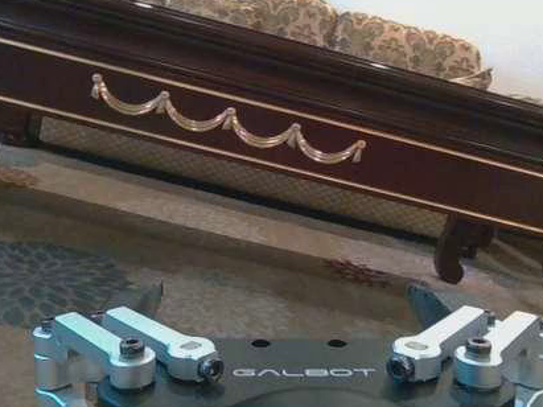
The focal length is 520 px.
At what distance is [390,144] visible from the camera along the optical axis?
856 millimetres

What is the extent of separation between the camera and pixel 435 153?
86.2 cm

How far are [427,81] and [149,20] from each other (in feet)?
1.443

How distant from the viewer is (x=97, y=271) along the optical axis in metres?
1.047

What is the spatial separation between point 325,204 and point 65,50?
139.8 cm

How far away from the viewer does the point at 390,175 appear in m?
0.870

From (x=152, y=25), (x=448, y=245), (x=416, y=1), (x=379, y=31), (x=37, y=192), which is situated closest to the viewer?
(x=152, y=25)

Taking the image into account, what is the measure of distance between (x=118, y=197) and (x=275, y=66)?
98.4 centimetres

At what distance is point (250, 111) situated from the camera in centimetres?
83.8

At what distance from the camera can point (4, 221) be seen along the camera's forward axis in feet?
3.901

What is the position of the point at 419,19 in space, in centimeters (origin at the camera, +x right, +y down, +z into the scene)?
(82.1, -102.5, 283.3)

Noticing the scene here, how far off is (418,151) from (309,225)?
1100 millimetres

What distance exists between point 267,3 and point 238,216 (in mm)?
1263

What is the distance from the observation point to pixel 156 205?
167.2 centimetres

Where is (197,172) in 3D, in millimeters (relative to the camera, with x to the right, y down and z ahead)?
(-291, -124, 2030)

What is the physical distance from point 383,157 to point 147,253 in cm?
63.1

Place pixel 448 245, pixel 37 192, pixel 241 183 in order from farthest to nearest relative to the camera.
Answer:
pixel 241 183, pixel 448 245, pixel 37 192

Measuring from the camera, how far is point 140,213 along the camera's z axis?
1536mm

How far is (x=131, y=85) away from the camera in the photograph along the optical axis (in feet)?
2.703

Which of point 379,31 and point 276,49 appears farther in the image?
point 379,31

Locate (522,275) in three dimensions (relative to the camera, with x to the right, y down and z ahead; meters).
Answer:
(0.964, 0.275, 2.019)

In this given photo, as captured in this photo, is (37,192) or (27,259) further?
(37,192)

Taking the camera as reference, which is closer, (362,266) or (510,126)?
(510,126)
